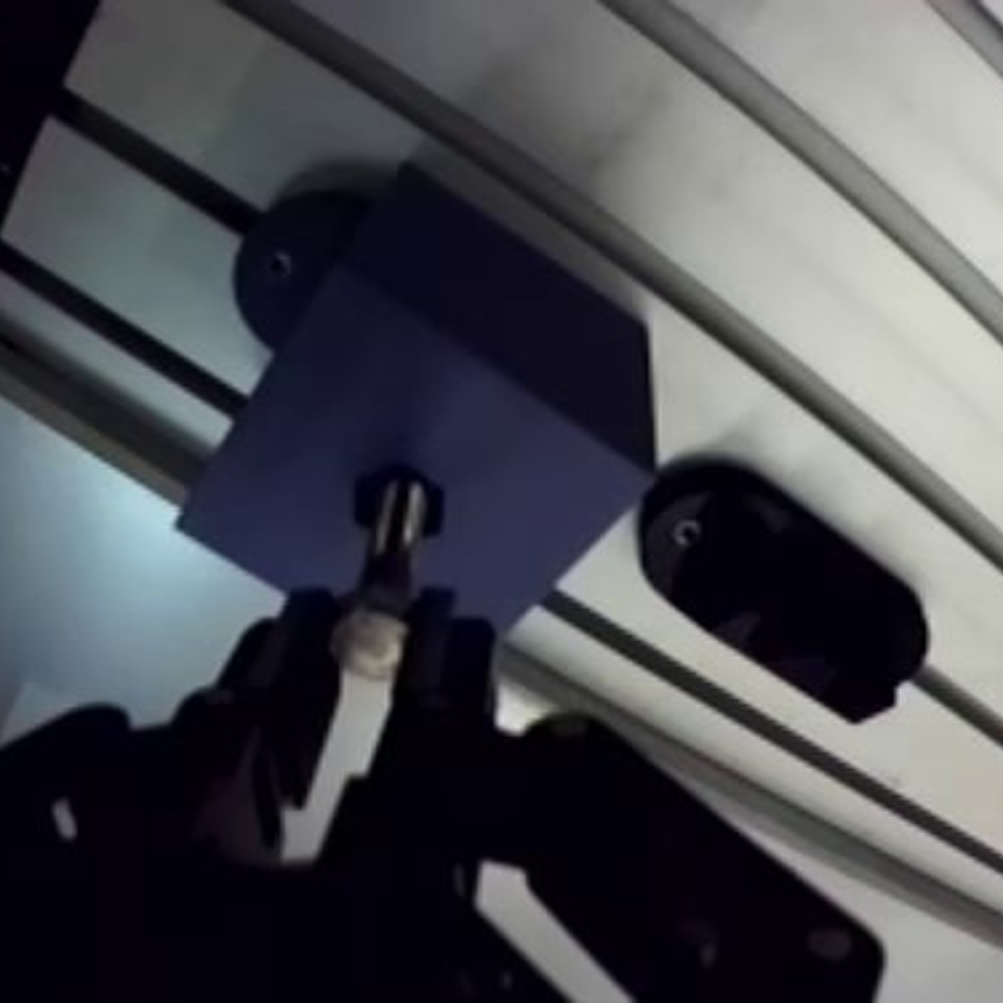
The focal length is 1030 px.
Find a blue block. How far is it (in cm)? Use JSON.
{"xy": [460, 372], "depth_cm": 18.8}
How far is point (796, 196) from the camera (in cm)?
23.2
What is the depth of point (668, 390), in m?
0.266
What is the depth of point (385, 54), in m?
0.216
